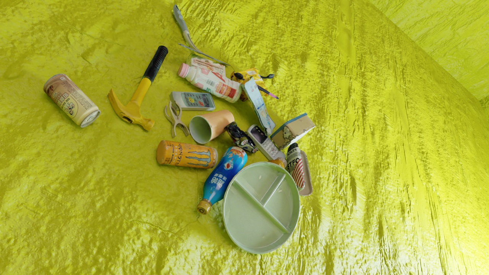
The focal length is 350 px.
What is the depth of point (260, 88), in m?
1.15
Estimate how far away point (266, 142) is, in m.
1.08
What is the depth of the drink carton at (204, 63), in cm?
110.0
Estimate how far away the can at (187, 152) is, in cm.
87.5
